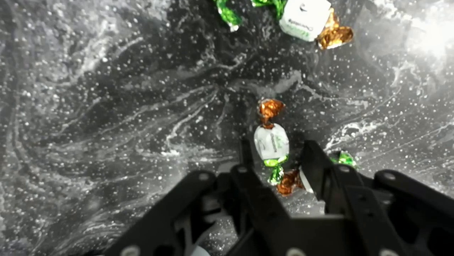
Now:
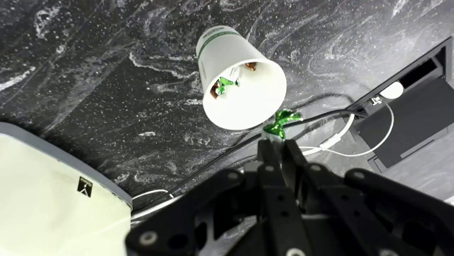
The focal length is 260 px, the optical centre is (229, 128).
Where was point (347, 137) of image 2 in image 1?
out of view
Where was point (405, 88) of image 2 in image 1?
out of view
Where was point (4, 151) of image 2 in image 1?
out of view
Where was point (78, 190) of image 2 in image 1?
out of view
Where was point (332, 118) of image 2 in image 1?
out of view
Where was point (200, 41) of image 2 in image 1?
out of view
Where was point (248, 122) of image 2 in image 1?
out of view
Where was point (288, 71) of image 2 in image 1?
out of view
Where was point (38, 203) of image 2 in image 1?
out of view
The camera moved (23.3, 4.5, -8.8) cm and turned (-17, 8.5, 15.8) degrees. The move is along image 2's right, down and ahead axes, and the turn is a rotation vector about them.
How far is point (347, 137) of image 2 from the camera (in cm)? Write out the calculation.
Match in image 1: out of view, so can't triangulate
Depth ≈ 59.5 cm
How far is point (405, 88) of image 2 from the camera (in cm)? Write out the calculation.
Match in image 1: out of view, so can't triangulate
Depth ≈ 52.9 cm
